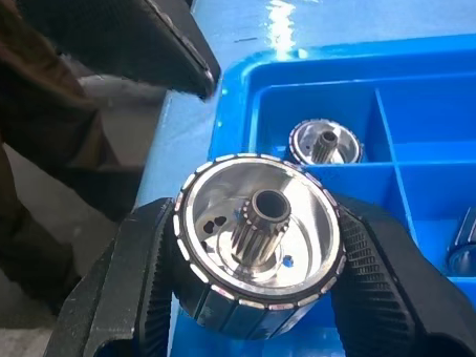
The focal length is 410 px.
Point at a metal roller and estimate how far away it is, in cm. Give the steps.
Pixel: (318, 142)
Edge pixels: (289, 142), (357, 140)
Apparent size = √((357 - 289)² + (142 - 140)²) = 68 px
Real size ≈ 2.8 cm
Distance = focal length · real size / apparent size = 410 · 2.8 / 68 = 16.9 cm
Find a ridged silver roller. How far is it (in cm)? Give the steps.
Pixel: (258, 253)
Edge pixels: (256, 155), (261, 339)
Apparent size = √((261 - 256)² + (339 - 155)²) = 184 px
Real size ≈ 3.9 cm
Distance = focal length · real size / apparent size = 410 · 3.9 / 184 = 8.7 cm
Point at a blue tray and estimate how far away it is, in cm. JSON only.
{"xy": [464, 122], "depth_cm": 18.3}
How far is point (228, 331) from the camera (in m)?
0.085
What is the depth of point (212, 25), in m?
0.340
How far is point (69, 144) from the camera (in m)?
0.785
